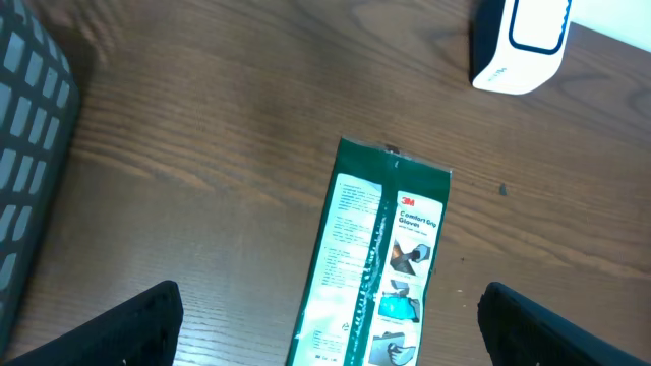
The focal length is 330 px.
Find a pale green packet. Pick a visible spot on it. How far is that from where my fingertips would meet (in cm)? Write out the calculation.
Where the fingertips would meet: at (324, 300), depth ≈ 9.5 cm
Pale green packet: at (358, 328), depth ≈ 33.8 cm
Ahead = object depth − fingertip depth = 33.8 − 9.5 = 24.3 cm
Right of the fingertips ≈ 3.2 cm
Down from the fingertips ≈ 11.5 cm
Straight-line distance = √(ahead² + right² + down²) = √(24.3² + 3.2² + 11.5²) = 27.1 cm
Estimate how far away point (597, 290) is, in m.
0.43
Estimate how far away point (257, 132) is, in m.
0.36
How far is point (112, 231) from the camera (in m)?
0.31
